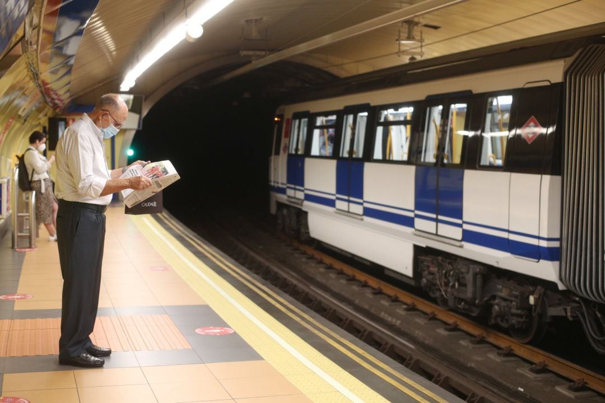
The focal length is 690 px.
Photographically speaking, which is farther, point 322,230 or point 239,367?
point 322,230

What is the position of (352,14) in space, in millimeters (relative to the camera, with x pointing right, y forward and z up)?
(1038, 14305, 3867)

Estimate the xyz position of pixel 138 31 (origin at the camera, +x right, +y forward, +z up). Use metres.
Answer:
(-2.47, 10.37, 2.55)

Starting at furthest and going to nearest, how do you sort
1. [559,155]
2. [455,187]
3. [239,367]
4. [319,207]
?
[319,207] > [455,187] > [559,155] > [239,367]

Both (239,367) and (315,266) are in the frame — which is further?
(315,266)

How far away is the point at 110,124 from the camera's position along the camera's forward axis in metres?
4.94

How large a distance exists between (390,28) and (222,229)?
25.2 feet

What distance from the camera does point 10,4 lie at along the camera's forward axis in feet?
11.3

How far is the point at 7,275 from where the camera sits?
827 centimetres

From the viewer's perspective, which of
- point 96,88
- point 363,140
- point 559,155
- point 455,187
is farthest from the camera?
point 96,88

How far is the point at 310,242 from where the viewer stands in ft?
51.5

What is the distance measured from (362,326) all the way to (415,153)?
2.52 meters

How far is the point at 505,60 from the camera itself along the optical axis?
7926 mm

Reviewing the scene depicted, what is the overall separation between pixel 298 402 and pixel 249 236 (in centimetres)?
1373

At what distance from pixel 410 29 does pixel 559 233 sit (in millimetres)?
7437

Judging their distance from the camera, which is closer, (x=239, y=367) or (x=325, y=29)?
(x=239, y=367)

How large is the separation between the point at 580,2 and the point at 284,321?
7.95 metres

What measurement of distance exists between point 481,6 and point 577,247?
700 cm

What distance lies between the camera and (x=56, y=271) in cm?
858

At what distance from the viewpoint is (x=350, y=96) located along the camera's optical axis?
12.1m

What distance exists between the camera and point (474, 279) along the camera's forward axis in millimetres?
8625

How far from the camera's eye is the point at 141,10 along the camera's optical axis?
866cm

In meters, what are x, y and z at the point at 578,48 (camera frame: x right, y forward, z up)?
(2.73, 6.84, 1.52)
